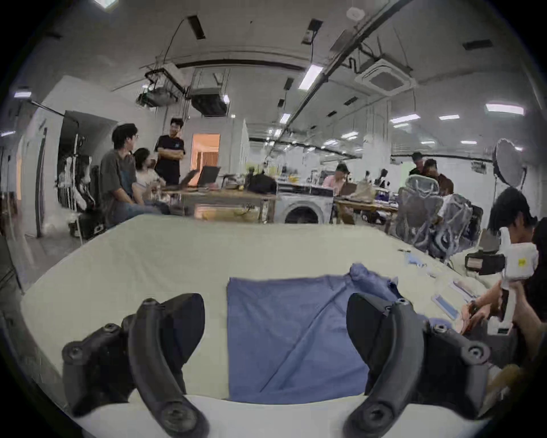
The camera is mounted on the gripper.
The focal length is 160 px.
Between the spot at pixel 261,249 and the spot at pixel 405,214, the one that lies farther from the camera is the spot at pixel 405,214.
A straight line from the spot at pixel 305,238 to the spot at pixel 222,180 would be 1030 millimeters long.
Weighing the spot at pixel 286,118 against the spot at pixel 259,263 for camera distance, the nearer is the spot at pixel 259,263.
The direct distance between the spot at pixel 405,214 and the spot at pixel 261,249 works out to 1517 millimeters.
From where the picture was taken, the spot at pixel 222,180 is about 1519 millimeters away.
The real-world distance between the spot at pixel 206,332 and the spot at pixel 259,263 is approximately 348 millimeters.
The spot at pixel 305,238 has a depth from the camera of 940 millimeters.
